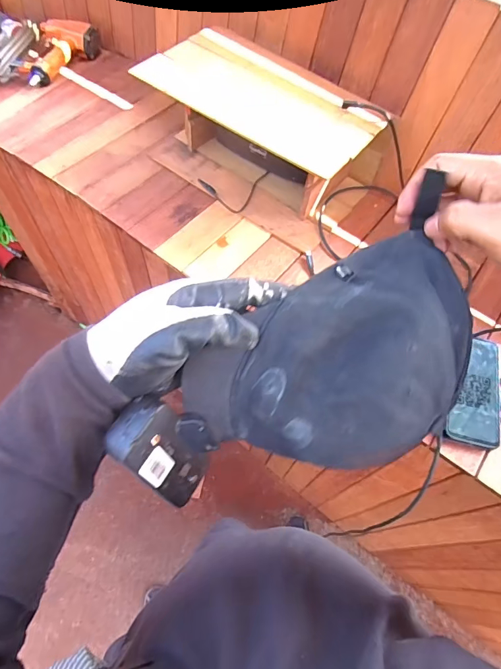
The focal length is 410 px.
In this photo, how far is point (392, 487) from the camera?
794 millimetres

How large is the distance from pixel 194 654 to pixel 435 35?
2.773 feet

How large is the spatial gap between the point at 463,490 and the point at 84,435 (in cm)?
62.0

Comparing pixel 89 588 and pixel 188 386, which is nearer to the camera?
pixel 188 386

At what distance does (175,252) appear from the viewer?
2.346ft

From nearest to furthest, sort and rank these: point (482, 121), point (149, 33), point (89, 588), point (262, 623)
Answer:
point (262, 623) → point (482, 121) → point (149, 33) → point (89, 588)

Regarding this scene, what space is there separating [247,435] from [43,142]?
832mm

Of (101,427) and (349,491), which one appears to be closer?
(101,427)

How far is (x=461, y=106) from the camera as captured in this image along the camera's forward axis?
0.670 meters

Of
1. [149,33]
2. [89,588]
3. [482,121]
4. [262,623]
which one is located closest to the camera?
[262,623]

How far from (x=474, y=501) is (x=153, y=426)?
606 millimetres

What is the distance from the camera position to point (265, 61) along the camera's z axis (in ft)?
2.405

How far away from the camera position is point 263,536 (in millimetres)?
386

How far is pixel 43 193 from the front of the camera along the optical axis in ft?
2.968

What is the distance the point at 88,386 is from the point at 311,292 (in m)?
0.162

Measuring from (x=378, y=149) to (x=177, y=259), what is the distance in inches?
16.73

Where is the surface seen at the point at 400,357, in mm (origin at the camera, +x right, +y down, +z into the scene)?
(96, 15, 259)

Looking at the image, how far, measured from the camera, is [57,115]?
0.890 metres

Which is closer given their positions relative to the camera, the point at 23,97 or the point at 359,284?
the point at 359,284

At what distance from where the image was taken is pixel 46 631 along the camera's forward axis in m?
1.100

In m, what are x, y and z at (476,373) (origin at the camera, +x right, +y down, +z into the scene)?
(0.337, 0.058, 0.605)

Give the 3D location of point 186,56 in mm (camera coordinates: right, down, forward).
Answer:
(-114, -499, 728)

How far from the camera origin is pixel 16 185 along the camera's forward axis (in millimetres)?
941
